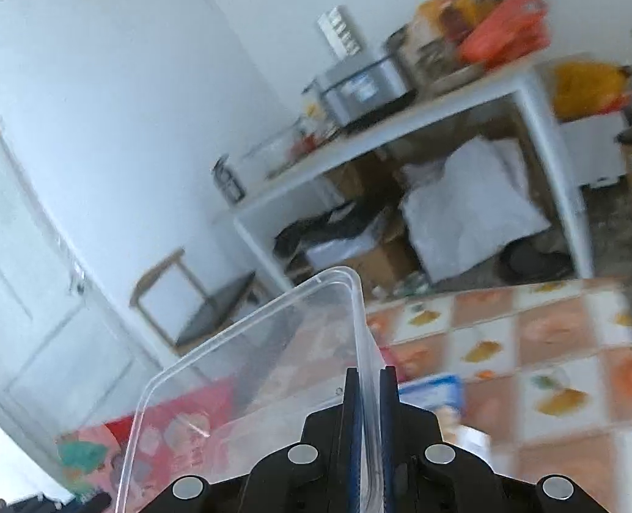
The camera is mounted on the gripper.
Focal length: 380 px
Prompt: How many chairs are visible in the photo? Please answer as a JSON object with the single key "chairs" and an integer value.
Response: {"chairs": 1}

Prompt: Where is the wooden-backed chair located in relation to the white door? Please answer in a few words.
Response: Next to the door

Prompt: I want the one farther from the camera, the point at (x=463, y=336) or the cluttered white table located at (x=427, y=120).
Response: The cluttered white table located at (x=427, y=120)

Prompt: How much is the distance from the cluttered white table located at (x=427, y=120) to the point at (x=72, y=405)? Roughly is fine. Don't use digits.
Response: One thousand nine hundred twenty millimetres

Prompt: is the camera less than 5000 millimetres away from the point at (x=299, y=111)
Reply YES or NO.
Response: YES

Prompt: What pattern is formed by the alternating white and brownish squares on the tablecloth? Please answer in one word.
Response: Checkered

